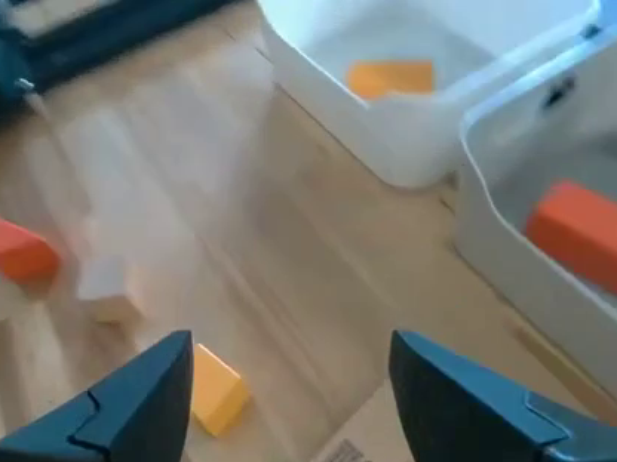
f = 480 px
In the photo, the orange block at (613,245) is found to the right of the gripper.
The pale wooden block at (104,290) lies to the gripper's left.
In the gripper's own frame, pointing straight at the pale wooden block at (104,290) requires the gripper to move down.
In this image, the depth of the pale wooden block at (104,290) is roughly 279 mm.
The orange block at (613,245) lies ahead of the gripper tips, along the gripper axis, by 136 mm.
